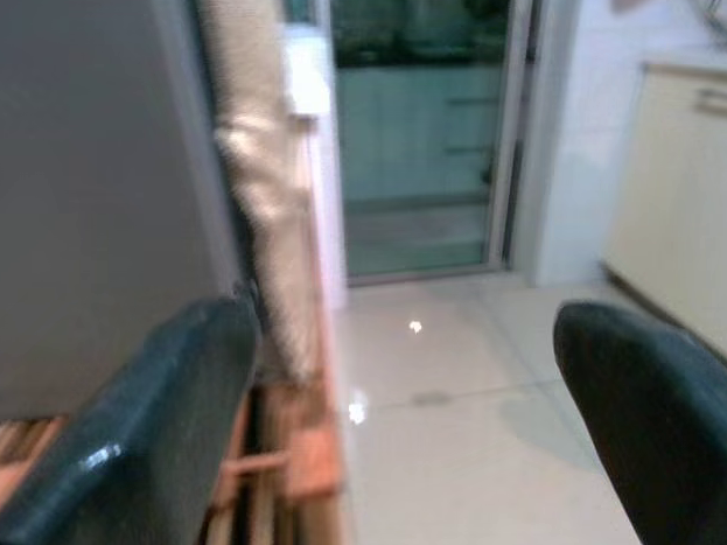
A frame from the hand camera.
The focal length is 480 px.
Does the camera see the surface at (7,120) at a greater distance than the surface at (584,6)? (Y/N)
N.

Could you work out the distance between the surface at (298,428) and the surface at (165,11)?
Best guess: 26.6cm.

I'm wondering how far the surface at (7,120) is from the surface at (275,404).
About 23.6cm apart.

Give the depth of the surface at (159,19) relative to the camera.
The depth is 22.7cm.

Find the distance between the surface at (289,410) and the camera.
About 34.9cm from the camera.

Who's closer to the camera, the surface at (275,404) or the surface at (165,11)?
The surface at (165,11) is closer to the camera.

